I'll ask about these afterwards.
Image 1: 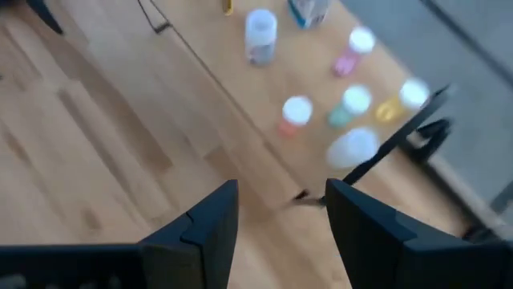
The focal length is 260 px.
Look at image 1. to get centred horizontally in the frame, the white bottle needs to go left.
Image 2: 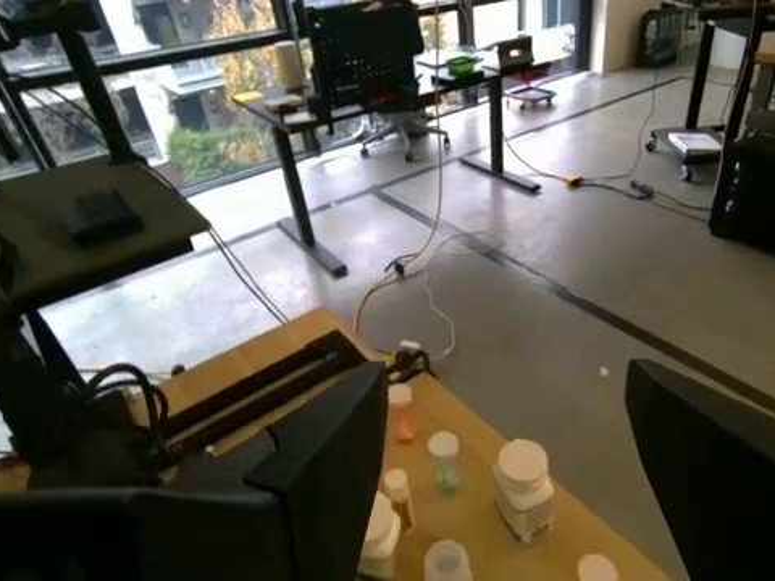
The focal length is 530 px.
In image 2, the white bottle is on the right.
